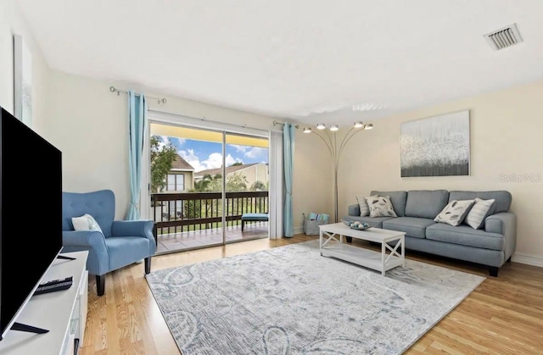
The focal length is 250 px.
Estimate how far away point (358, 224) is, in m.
3.20
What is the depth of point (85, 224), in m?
2.49
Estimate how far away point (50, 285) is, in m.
1.30
